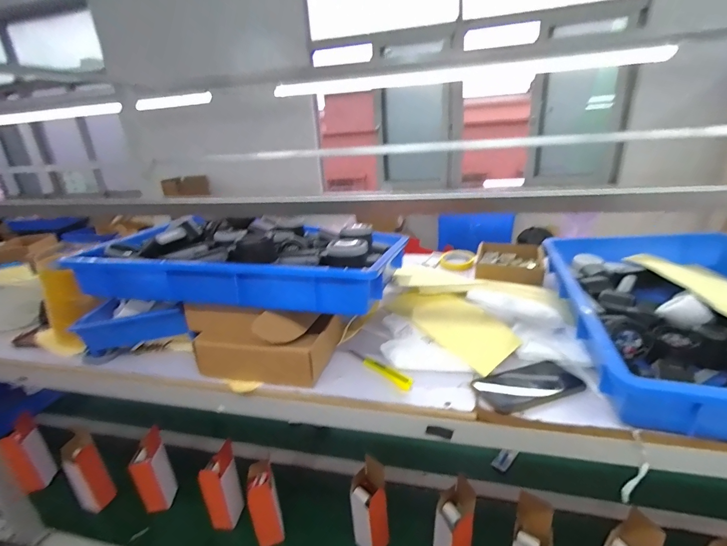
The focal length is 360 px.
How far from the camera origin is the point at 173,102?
60.89 inches

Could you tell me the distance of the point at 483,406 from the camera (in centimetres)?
52.3

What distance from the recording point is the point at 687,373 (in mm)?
497

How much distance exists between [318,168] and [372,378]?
196.4 centimetres

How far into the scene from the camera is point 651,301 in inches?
27.34

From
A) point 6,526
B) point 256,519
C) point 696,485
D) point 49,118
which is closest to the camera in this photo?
point 256,519

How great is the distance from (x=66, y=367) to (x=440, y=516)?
2.689 feet

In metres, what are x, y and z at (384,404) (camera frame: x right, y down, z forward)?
(0.031, 0.201, 0.554)

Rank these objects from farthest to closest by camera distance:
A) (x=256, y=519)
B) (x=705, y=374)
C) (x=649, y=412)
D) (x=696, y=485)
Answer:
(x=696, y=485) → (x=256, y=519) → (x=705, y=374) → (x=649, y=412)

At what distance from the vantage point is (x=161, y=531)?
92.3 cm

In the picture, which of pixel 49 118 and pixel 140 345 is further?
pixel 49 118

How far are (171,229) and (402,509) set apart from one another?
0.929 m

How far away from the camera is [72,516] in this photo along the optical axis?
1.078 metres

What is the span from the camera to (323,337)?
2.041ft

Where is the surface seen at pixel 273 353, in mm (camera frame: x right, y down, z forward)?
(-151, 136, 615)

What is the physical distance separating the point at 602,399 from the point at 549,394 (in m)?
0.067

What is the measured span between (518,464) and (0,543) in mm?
1371

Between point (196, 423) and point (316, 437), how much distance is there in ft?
1.289

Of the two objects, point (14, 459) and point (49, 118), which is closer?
point (14, 459)

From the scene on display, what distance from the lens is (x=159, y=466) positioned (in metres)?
1.272

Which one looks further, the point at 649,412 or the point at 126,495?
the point at 126,495

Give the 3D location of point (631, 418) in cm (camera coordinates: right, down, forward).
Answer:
(33.9, 18.4, 46.1)

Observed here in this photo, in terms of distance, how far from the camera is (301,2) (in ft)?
7.576
